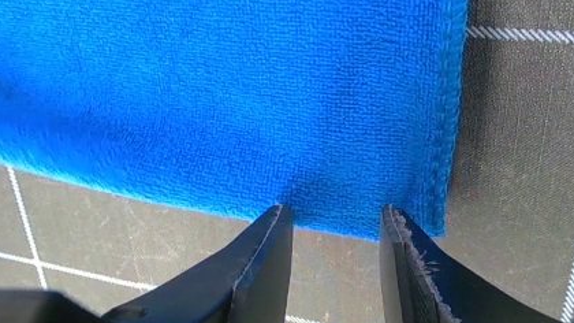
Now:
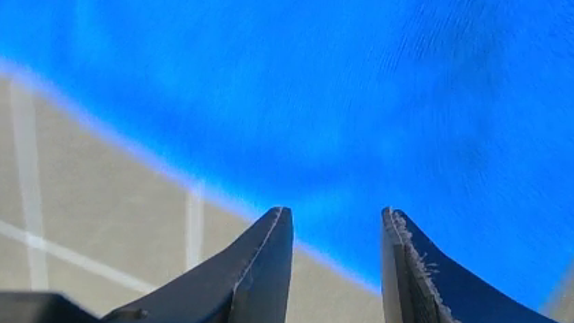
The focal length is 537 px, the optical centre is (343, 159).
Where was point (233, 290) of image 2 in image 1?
on the gripper
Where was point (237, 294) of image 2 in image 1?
on the gripper
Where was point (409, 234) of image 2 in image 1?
on the gripper
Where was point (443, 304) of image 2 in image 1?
on the gripper
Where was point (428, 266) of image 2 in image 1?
on the gripper
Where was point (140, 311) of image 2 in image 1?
on the gripper
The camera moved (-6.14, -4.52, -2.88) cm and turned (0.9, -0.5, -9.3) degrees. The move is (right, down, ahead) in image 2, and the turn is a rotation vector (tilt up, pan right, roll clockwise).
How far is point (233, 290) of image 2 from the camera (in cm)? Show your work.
In image 1: it moves with the camera, so can't triangulate
Depth ~ 8.5 cm
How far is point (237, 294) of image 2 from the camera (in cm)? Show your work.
In image 1: it moves with the camera, so can't triangulate
Depth ~ 8.3 cm
